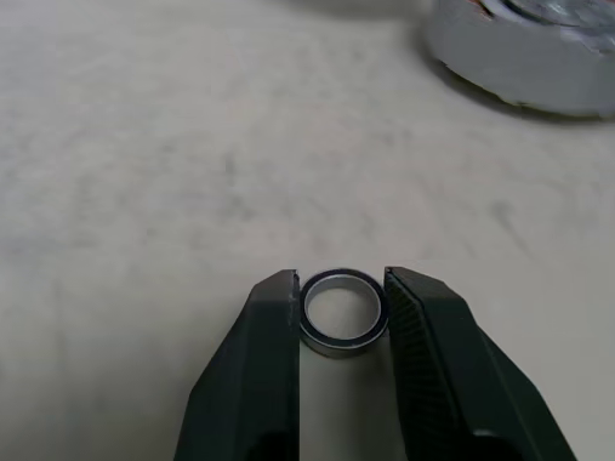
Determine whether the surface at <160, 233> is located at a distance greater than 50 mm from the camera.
yes
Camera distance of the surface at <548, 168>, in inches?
Roughly 5.9 in from the viewpoint.
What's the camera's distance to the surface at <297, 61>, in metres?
It's about 0.180 m away.
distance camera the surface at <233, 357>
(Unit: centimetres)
Roughly 7.0 cm from the viewpoint.
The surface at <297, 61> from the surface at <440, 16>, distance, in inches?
I get 2.2 in.
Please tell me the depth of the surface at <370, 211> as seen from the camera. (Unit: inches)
Close to 5.1 in.
